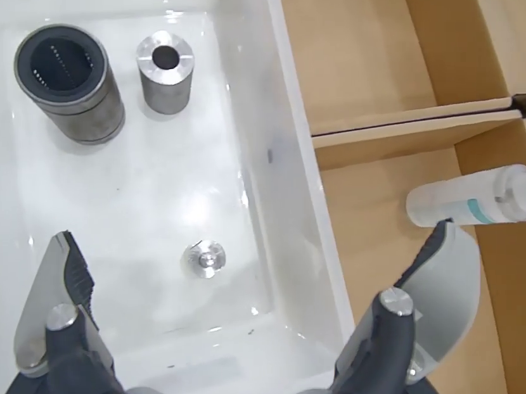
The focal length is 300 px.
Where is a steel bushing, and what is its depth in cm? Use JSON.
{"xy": [164, 75], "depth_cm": 20.1}
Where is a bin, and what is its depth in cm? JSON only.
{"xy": [289, 144], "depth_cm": 17.9}
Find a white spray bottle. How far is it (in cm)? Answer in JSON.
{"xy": [500, 197], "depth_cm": 19.5}
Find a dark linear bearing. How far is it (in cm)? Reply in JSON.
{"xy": [69, 80], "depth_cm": 20.6}
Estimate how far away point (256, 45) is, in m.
0.199
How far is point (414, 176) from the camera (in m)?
0.290
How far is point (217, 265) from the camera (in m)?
0.247
